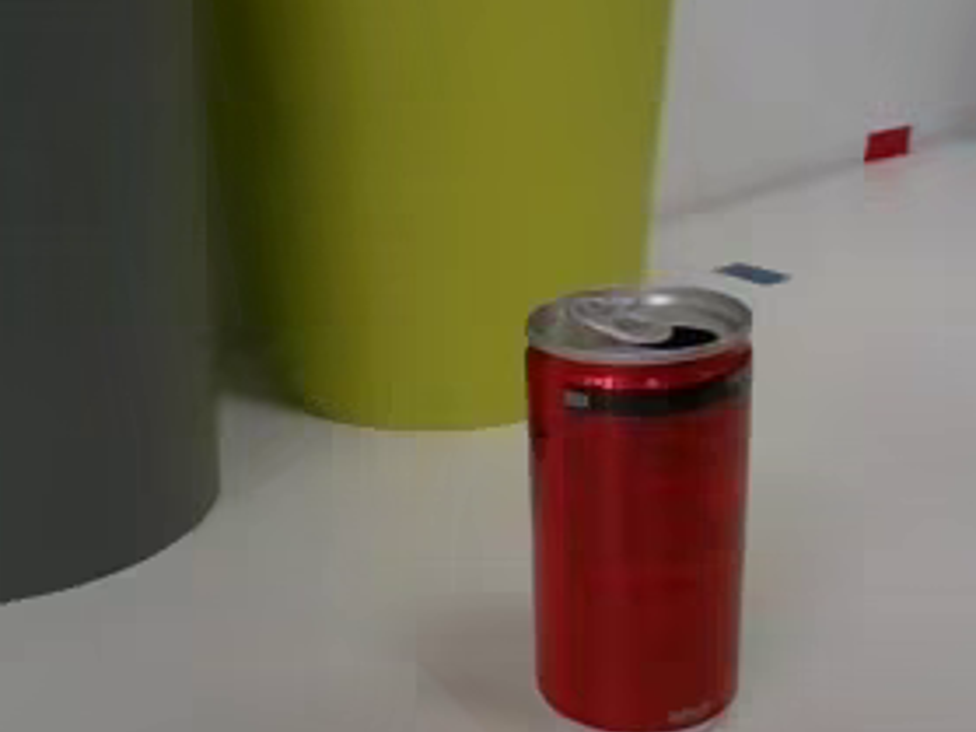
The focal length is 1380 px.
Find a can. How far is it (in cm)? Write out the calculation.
Position in the image: (638, 429)
Edge pixels: (533, 514), (743, 514)
Size in pixels = 743 - 533 = 210 px
Actual size ~ 4.9 cm
Distance = focal length * actual size / size in pixels = 1380 * 4.9 / 210 = 32.2 cm
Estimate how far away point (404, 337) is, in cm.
52.7
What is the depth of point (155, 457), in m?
0.454
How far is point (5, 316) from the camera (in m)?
0.402
